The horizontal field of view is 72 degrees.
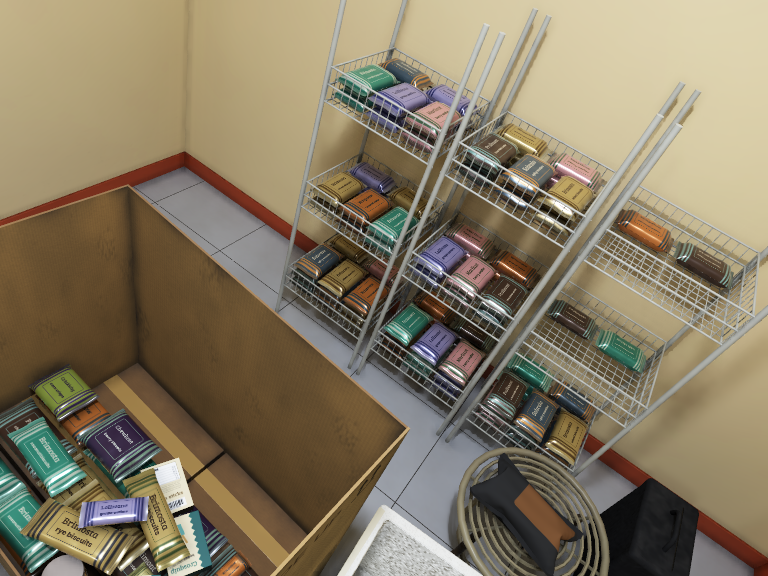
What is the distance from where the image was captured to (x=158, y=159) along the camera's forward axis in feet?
8.05

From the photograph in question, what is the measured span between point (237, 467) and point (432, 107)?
3.680ft

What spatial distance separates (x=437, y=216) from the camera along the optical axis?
184.9 centimetres

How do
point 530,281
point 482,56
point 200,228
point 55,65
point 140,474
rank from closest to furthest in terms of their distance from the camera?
point 140,474, point 482,56, point 530,281, point 55,65, point 200,228

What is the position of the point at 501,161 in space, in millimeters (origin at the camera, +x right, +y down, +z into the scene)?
(302, -325, 1360)

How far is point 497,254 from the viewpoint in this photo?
175.9cm

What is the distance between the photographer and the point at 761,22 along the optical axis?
1.21 m

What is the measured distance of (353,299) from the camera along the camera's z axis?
6.182 feet

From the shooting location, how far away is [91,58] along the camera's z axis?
189.8cm

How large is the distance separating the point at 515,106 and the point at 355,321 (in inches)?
35.51

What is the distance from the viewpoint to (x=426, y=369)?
1832 mm

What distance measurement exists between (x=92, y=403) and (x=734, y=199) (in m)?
1.73

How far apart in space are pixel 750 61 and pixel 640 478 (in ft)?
4.83

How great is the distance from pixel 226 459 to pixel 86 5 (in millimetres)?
1558

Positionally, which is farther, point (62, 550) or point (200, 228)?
point (200, 228)

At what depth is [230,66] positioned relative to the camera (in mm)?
2143

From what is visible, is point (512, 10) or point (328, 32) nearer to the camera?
point (512, 10)

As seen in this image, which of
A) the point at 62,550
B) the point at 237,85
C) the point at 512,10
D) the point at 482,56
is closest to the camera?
the point at 62,550

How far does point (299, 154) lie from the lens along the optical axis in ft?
7.12

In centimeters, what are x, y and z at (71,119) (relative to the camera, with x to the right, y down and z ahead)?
(-116.2, -62.7, 197.1)

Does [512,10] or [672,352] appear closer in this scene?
[512,10]

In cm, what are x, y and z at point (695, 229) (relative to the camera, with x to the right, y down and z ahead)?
(87.7, -16.5, 149.2)

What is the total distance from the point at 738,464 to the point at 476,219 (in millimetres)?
1199
